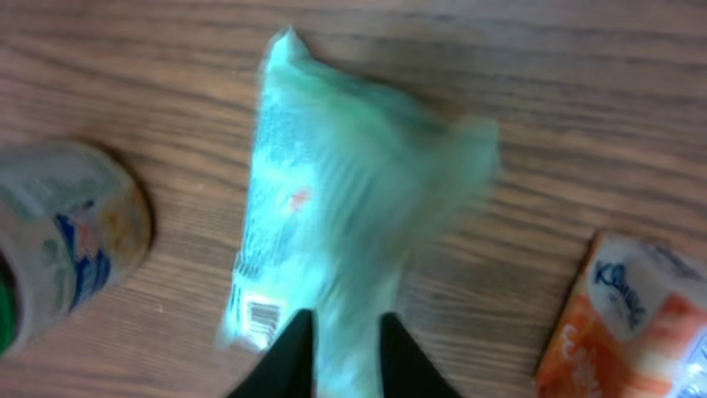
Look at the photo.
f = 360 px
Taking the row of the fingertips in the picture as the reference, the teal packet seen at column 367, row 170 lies above it.
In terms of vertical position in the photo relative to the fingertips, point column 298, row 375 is further down.
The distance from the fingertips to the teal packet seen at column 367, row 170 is 6 cm.
